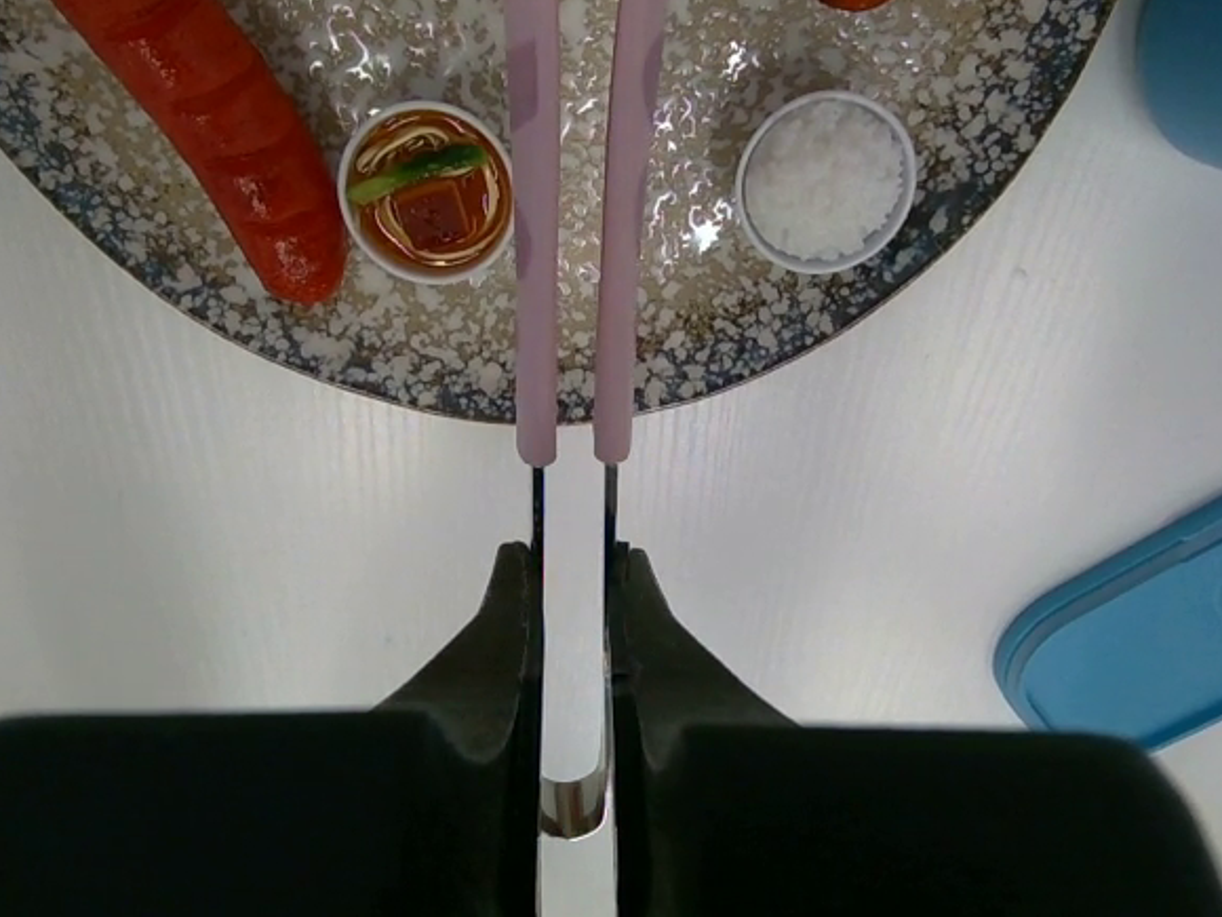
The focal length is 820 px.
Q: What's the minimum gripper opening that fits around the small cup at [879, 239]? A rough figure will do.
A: ~4 centimetres
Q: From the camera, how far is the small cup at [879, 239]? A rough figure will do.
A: ~20 centimetres
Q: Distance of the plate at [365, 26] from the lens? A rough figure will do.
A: ~19 centimetres
